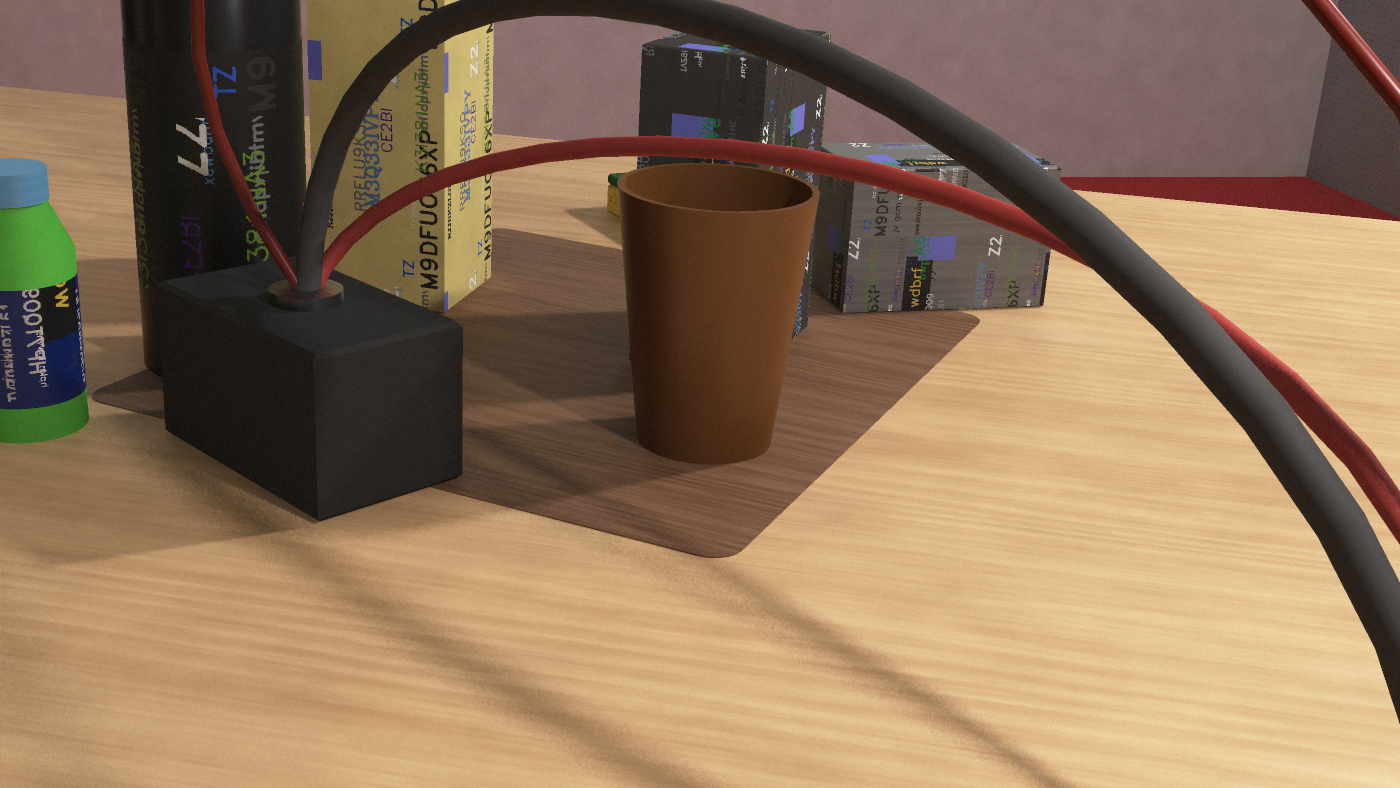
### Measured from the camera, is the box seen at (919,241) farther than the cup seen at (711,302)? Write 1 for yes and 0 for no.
1

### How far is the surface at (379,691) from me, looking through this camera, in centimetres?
52.4cm.

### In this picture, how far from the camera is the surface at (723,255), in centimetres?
66.1cm.

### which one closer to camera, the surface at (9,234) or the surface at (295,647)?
The surface at (295,647).

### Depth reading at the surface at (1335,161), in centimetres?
435.0cm.

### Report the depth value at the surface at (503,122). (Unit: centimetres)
394.5cm.

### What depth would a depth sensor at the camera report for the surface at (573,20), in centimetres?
389.6cm.

